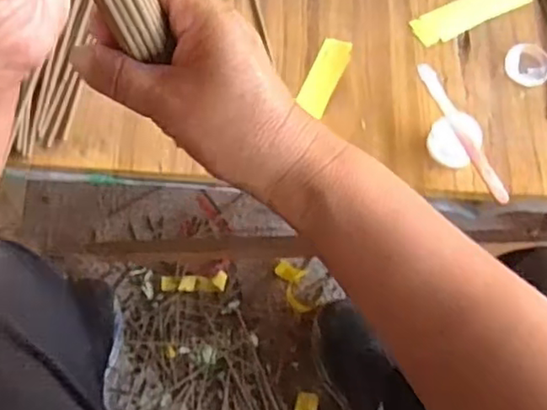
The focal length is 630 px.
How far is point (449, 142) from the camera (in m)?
0.462
